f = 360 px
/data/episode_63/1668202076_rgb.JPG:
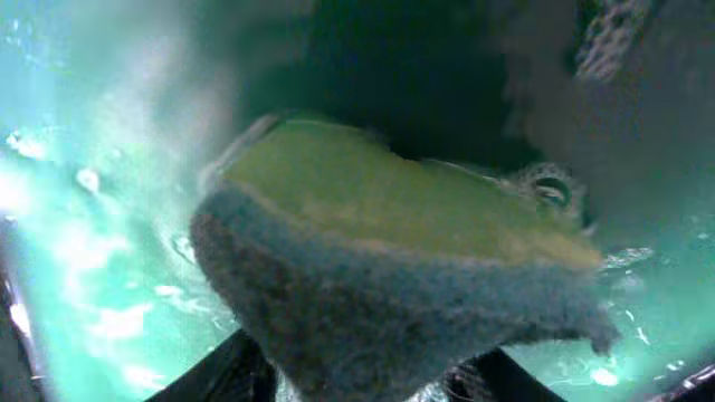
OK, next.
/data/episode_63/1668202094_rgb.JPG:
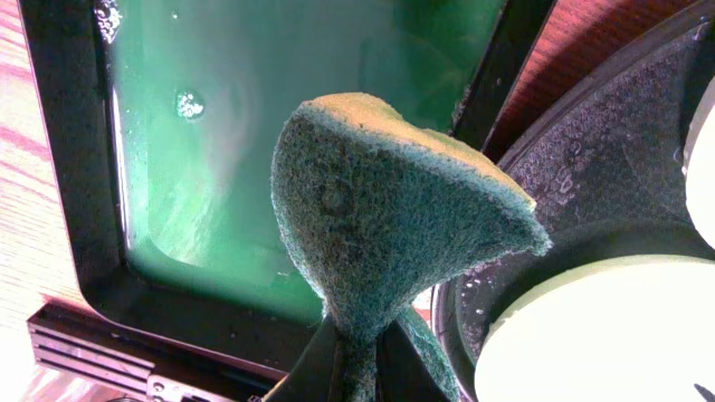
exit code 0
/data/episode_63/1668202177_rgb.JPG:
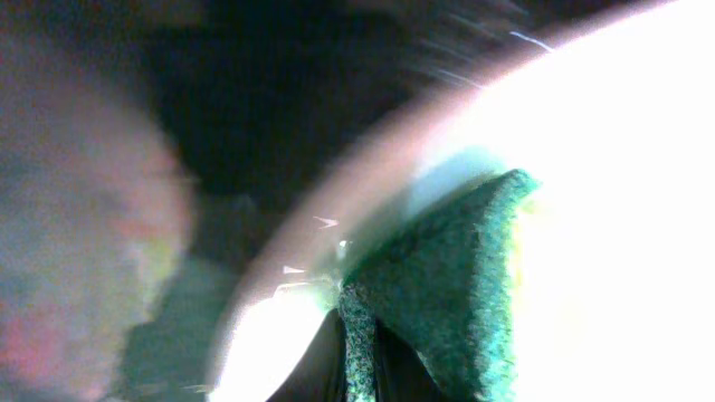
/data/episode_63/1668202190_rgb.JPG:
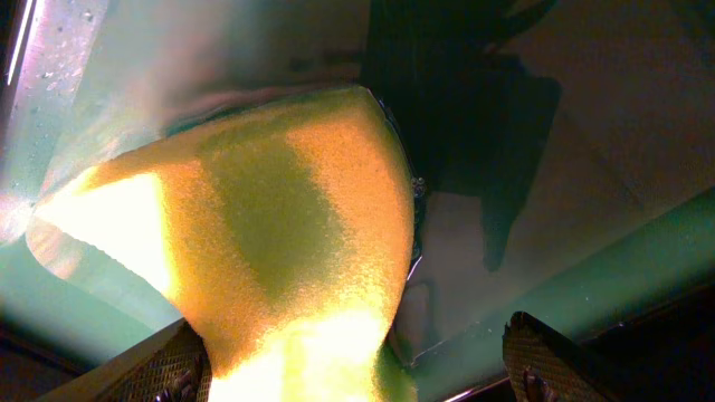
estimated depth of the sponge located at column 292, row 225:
8cm.
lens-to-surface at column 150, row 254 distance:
8cm.
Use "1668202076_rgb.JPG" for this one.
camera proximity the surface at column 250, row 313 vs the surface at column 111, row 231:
The surface at column 250, row 313.
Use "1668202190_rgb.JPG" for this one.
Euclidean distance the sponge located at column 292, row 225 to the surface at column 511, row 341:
6cm.
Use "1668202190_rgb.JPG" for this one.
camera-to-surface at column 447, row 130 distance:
9cm.
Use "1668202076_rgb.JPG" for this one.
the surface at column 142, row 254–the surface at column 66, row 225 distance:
2cm.
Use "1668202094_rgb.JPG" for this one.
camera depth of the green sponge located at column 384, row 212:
7cm.
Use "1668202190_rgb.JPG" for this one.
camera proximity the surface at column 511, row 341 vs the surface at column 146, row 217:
The surface at column 146, row 217.
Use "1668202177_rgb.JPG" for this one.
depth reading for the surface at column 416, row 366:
6cm.
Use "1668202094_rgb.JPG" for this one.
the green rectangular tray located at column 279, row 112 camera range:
19cm.
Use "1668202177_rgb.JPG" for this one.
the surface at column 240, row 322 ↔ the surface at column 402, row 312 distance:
4cm.
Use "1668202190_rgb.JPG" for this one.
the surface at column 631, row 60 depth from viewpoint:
8cm.
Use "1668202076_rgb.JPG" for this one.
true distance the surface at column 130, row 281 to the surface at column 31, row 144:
4cm.
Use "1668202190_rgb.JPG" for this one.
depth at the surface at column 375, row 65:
8cm.
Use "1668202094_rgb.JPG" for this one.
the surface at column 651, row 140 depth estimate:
17cm.
